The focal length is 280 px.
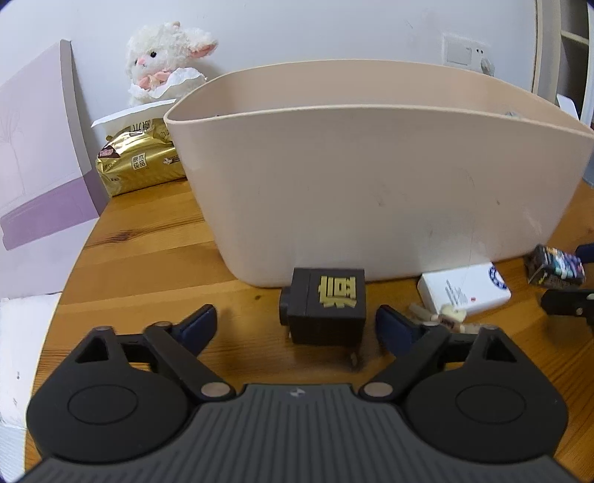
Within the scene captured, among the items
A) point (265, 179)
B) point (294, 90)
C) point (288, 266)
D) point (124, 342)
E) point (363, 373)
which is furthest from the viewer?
point (294, 90)

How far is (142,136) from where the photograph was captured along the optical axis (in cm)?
29.6

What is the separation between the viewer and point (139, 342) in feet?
0.274

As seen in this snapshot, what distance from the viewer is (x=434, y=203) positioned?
119 millimetres

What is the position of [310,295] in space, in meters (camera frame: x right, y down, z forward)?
(0.007, 0.027, 0.138)

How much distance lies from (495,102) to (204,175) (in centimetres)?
30.1

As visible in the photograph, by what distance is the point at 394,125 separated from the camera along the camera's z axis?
9.1cm

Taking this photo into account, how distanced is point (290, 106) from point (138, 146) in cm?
19.6

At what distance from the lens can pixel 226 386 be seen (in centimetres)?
6.2

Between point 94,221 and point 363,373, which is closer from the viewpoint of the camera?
point 363,373

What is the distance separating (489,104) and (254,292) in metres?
0.309

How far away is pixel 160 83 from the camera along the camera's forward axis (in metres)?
0.323

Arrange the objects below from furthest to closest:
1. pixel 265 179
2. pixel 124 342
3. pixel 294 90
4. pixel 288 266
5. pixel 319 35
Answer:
pixel 319 35 > pixel 294 90 > pixel 288 266 > pixel 265 179 > pixel 124 342

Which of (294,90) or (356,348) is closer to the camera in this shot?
(356,348)

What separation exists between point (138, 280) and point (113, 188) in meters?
0.187

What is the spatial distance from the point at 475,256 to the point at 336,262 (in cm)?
9.4

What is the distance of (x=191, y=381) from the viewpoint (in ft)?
0.204

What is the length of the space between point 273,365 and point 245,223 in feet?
0.258

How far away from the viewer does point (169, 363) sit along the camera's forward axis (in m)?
0.069

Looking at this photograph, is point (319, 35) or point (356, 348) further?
point (319, 35)

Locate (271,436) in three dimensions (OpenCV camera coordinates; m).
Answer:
(-0.005, 0.038, 0.045)

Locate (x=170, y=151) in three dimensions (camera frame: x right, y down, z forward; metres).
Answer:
(-0.151, -0.108, 0.293)

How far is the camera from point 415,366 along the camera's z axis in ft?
0.225
